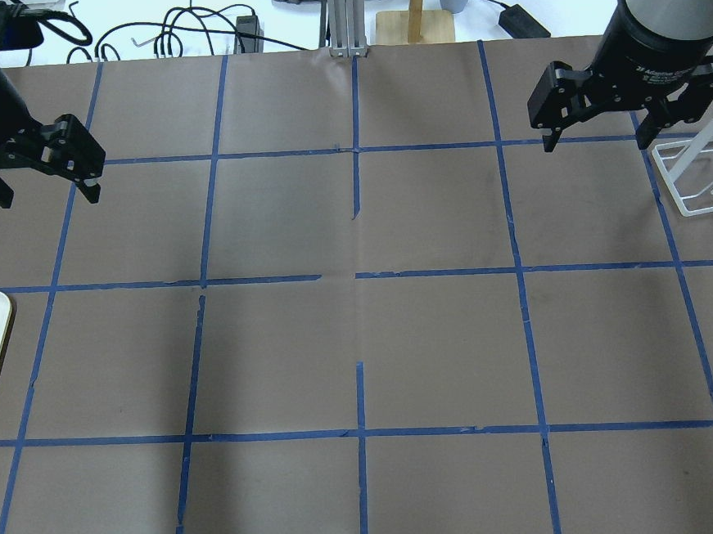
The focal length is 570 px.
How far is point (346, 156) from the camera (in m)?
0.980
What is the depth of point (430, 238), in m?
0.903
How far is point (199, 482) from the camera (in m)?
0.769
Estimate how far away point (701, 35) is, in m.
0.393
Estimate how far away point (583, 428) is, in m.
0.772
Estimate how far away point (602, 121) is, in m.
0.979
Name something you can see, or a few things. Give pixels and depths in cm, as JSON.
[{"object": "aluminium frame post", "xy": [347, 33], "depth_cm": 101.8}, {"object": "wooden mug tree stand", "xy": [415, 25], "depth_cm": 114.9}, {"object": "black power adapter", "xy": [514, 20], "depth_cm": 116.0}, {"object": "blue cup on desk", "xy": [454, 2], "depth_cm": 117.9}, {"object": "white wire cup rack", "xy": [706, 173], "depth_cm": 91.5}]
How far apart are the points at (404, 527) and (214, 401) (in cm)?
31.0
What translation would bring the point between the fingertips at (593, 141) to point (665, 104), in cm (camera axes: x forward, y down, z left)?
-6.6, -1.7, -3.5
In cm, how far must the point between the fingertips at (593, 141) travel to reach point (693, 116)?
8.7
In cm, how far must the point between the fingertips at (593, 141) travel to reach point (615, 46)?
15.4
